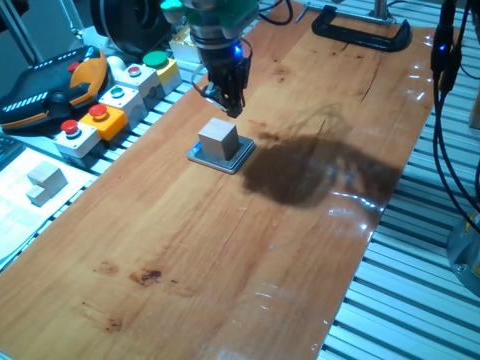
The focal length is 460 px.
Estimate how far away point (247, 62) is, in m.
0.882
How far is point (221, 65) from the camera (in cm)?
79.6
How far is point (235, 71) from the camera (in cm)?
84.8
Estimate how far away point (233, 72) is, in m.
0.853
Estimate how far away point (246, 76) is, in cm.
89.4
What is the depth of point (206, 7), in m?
0.706
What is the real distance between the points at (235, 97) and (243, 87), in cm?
2.5
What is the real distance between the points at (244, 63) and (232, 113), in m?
0.099
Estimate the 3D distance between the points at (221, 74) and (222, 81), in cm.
1.4
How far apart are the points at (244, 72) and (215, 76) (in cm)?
8.8
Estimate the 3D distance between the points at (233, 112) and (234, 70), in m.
0.091
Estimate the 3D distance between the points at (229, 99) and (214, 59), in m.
0.100
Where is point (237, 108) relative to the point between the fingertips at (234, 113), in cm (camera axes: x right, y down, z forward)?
0.7, -0.9, -0.6
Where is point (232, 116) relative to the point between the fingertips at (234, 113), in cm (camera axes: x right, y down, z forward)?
-0.1, 0.8, -1.6
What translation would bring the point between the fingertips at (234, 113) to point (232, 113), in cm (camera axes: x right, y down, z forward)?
-0.1, 0.3, -2.0
